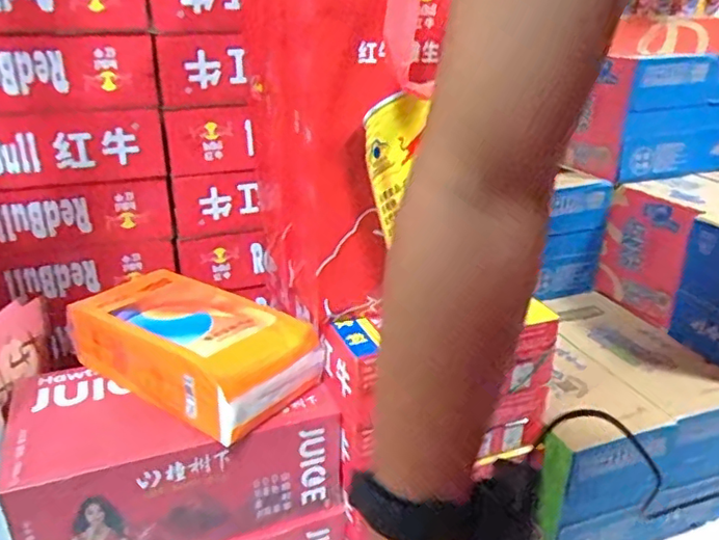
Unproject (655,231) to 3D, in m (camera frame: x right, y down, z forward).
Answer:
(0.502, -0.066, 1.052)

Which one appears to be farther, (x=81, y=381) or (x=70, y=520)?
(x=81, y=381)

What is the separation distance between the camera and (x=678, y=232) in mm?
1020

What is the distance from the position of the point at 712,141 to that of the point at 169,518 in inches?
44.43

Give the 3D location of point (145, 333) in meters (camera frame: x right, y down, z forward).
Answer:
(-0.251, 0.075, 0.728)

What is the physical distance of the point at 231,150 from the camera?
0.95 metres

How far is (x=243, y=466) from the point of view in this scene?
710mm

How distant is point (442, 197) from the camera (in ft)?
0.96

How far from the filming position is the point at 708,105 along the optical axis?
1.14 metres

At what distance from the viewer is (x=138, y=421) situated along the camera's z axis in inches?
28.05

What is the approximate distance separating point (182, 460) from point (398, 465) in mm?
422

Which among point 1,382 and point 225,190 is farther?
point 225,190

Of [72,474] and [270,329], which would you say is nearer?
[72,474]

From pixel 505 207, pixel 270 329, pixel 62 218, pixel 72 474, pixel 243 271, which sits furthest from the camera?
pixel 243 271

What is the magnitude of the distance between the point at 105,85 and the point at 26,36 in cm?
11.6

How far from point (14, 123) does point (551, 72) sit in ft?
2.50

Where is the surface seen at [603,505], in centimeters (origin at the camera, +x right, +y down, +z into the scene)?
(32.9, 31.8, 83.8)

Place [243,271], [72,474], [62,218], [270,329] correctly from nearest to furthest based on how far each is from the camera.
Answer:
[72,474], [270,329], [62,218], [243,271]

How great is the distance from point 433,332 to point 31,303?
0.71 m

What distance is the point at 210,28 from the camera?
0.87m

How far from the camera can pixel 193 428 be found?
0.69 m

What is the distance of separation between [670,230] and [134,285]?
85.1 cm

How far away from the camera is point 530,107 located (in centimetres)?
27.8
